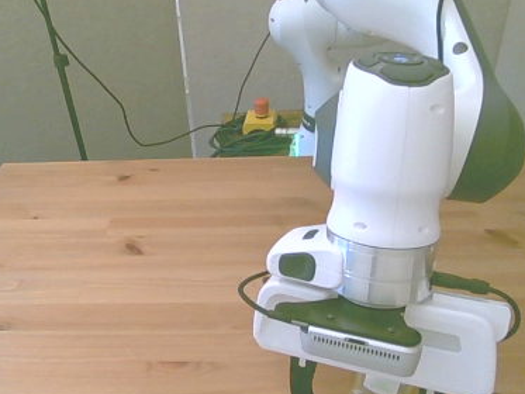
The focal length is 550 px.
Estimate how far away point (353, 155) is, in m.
0.390
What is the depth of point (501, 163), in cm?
45.2
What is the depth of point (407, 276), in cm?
40.2
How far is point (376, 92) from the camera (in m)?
0.374
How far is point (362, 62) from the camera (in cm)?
39.4
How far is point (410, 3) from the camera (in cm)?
55.8
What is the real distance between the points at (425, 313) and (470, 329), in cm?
3.4
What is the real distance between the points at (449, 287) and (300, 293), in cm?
11.6
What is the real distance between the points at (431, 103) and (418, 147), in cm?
3.0
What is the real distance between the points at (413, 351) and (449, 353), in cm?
2.7
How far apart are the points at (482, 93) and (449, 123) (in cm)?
12.4
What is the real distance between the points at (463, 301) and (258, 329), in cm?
17.1
